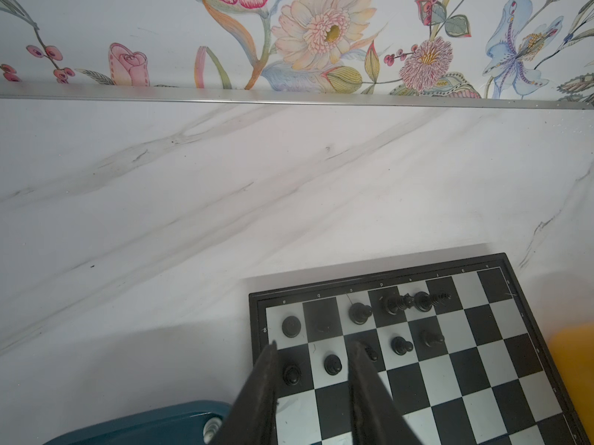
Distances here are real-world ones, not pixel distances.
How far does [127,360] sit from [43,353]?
2.70 inches

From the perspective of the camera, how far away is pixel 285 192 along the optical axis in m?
0.321

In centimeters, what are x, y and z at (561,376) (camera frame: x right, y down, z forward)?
(29.0, 15.8, 25.7)

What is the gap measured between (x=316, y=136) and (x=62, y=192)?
0.304 m

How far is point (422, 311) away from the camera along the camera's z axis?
0.261m

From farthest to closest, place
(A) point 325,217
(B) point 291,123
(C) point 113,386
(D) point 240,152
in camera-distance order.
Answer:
(B) point 291,123, (D) point 240,152, (A) point 325,217, (C) point 113,386

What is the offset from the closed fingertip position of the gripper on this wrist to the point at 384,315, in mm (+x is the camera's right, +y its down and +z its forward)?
(86, 41, 162)

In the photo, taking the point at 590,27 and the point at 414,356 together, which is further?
the point at 590,27

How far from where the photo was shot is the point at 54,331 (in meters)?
0.243

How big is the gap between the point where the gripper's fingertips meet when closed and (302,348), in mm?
156

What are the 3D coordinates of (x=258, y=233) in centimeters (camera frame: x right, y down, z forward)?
(-4.3, 1.1, 29.8)

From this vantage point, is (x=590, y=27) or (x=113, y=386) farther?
(x=590, y=27)

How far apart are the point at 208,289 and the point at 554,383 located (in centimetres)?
37.8

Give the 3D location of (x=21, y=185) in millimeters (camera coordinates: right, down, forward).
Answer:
(-293, -37, 289)

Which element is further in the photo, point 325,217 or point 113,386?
point 325,217

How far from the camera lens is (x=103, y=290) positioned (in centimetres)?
25.9

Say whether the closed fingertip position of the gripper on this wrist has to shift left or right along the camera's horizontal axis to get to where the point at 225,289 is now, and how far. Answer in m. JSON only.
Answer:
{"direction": "left", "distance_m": 0.080}

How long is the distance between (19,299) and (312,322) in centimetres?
27.1

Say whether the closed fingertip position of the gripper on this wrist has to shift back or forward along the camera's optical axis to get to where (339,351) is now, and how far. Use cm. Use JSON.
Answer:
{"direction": "forward", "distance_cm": 14.6}

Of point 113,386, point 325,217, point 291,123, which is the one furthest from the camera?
point 291,123

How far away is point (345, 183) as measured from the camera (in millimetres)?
336

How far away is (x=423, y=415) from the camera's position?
229 millimetres

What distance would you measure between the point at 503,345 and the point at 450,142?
0.279 meters

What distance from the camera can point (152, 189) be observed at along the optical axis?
30.3 centimetres

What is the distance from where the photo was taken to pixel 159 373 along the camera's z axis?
239mm

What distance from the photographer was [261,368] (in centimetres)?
8.1

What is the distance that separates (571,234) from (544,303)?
132mm
